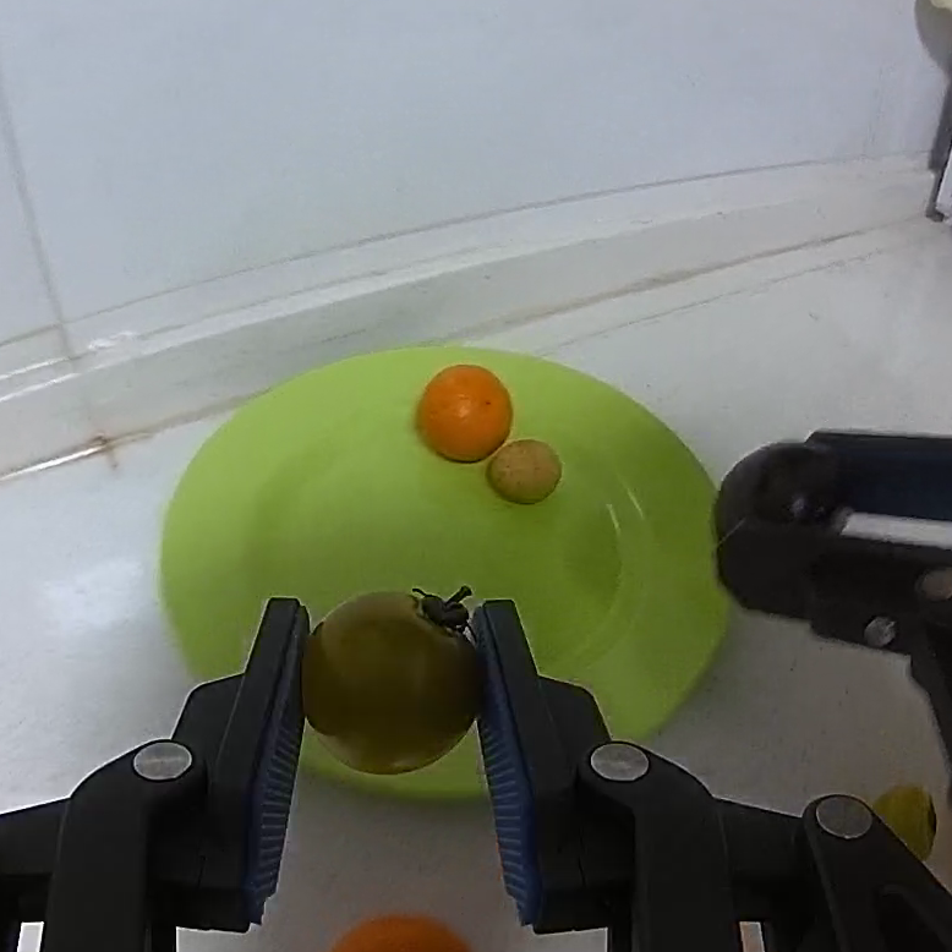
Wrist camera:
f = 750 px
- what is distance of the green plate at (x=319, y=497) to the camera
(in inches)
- 12.0in.
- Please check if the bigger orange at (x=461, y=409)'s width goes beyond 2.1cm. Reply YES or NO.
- YES.
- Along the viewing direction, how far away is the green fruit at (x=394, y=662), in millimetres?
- 101mm.
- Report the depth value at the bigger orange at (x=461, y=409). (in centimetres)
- 30.1cm.
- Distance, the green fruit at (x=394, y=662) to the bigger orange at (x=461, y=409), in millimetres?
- 207mm.
